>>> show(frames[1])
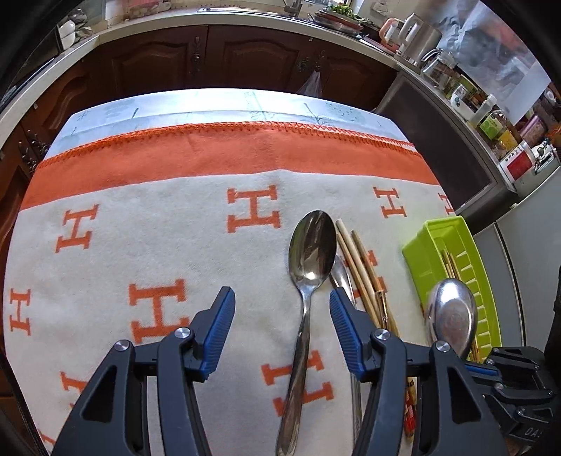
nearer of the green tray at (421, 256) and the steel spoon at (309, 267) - the steel spoon
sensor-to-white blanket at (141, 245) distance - 147mm
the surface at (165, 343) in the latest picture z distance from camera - 68mm
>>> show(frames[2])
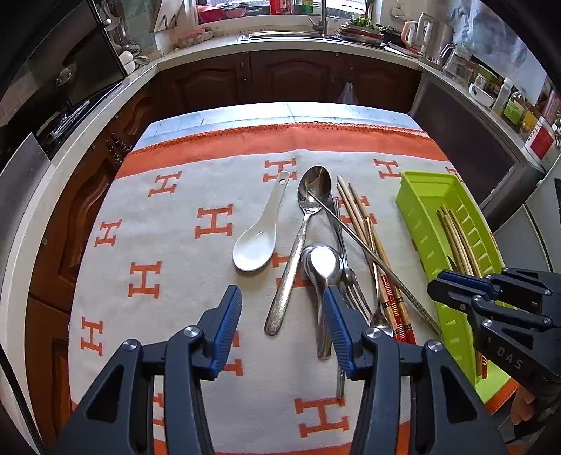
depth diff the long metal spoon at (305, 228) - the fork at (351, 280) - 41mm
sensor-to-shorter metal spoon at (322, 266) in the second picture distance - 198mm
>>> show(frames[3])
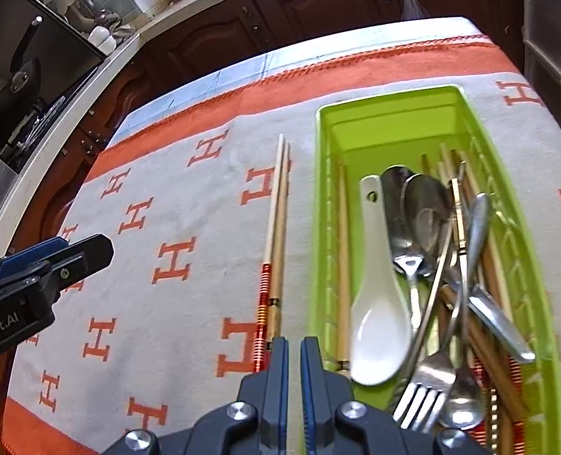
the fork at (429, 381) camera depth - 136mm
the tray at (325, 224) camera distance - 195mm
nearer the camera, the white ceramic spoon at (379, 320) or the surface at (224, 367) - the white ceramic spoon at (379, 320)
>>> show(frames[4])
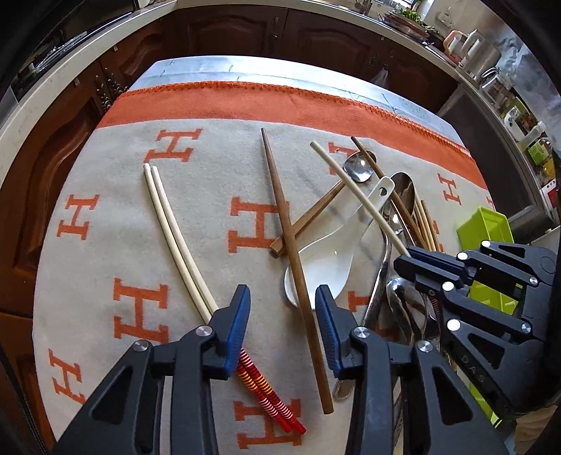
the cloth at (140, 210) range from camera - 147mm
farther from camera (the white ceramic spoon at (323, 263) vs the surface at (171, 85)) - the surface at (171, 85)
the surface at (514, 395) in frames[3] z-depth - 114mm
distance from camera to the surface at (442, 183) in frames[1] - 573mm
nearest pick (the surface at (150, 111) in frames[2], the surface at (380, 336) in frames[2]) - the surface at (380, 336) in frames[2]
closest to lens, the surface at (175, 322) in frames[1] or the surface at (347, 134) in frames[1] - the surface at (175, 322) in frames[1]
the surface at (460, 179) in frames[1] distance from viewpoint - 501mm
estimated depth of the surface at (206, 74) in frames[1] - 517mm
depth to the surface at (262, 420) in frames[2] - 142mm
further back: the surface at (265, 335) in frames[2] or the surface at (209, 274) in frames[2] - the surface at (209, 274) in frames[2]
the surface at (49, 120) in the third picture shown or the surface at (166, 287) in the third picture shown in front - the surface at (166, 287) in the third picture shown
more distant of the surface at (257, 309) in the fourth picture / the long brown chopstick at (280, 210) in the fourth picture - the long brown chopstick at (280, 210) in the fourth picture
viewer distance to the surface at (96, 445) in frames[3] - 204mm
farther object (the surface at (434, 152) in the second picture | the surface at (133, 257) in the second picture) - the surface at (434, 152) in the second picture
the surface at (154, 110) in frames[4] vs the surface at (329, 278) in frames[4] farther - the surface at (154, 110) in frames[4]
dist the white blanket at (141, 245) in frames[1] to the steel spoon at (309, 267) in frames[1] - 135mm
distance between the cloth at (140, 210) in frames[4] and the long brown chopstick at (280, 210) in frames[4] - 114mm
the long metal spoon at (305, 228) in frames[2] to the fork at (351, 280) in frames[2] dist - 79mm
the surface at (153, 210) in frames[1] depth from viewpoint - 163mm
